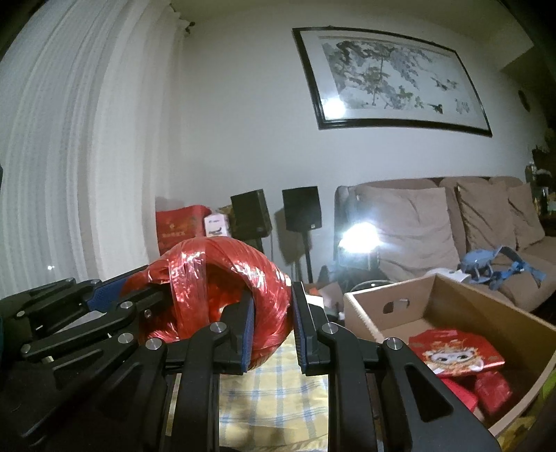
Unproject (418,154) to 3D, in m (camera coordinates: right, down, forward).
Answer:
(0.975, -0.509, 1.113)

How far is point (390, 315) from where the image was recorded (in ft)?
1.300

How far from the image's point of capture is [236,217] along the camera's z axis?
38.72 inches

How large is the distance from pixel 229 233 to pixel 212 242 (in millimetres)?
890

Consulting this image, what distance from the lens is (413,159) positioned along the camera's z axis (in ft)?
3.686

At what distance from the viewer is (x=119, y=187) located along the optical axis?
645 millimetres

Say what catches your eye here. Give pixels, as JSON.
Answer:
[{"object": "open cardboard box", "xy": [462, 296]}]

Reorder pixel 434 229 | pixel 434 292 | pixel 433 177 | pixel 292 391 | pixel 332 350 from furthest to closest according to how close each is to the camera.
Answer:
1. pixel 433 177
2. pixel 434 229
3. pixel 434 292
4. pixel 292 391
5. pixel 332 350

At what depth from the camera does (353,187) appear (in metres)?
1.066

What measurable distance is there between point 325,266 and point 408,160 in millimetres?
881

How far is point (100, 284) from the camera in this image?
0.326ft

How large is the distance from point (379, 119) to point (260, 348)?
4.839 feet

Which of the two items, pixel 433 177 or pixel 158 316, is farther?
pixel 433 177

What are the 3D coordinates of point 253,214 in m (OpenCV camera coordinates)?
(-0.088, -0.075, 0.970)

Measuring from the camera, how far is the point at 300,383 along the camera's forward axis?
0.212 m

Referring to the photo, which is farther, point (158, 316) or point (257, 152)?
point (257, 152)

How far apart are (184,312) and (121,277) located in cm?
5.5

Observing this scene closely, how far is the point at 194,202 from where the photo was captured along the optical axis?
1323mm
